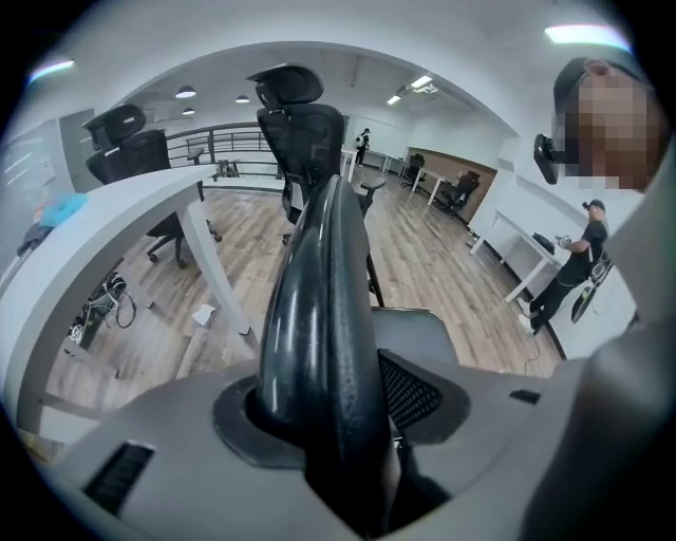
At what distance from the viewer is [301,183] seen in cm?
74.9

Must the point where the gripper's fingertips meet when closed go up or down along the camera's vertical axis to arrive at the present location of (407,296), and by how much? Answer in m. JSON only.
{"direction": "down", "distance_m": 0.136}

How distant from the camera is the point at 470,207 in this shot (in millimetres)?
2911

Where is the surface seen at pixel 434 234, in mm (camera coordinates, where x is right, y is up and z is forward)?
(1463, 585, 2224)

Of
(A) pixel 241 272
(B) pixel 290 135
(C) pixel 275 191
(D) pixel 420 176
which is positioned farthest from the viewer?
(D) pixel 420 176

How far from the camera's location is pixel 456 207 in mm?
3212

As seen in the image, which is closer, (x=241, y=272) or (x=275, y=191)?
(x=241, y=272)

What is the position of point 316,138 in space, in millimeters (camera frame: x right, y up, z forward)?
(-94, 530, 524)

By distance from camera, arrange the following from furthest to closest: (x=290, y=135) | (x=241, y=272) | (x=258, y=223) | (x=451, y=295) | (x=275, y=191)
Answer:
(x=275, y=191), (x=258, y=223), (x=451, y=295), (x=241, y=272), (x=290, y=135)

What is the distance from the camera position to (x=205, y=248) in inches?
15.15

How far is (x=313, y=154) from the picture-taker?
23.60 inches

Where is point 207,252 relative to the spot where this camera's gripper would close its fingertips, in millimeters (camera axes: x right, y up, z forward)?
(-405, 113, 287)

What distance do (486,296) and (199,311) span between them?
8.289 feet

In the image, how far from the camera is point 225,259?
3.596 ft

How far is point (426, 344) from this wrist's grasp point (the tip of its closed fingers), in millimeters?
473

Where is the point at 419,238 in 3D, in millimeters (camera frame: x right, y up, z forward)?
(1068, 449, 1982)

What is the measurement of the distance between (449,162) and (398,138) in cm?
258.2

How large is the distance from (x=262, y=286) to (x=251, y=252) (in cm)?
39.8

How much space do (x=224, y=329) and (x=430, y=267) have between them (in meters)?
1.793

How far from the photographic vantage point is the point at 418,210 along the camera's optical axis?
116.46 inches

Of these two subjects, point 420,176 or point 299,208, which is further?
point 420,176

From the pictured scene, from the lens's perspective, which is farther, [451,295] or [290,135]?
[451,295]

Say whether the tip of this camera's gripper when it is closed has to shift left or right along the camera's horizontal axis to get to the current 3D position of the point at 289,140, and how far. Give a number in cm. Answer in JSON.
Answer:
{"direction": "left", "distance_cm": 23.3}

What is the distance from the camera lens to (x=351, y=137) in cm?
489.0

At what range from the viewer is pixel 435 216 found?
3.019 metres

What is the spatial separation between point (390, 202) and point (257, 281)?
2.826 meters

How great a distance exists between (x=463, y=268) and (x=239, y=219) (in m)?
2.663
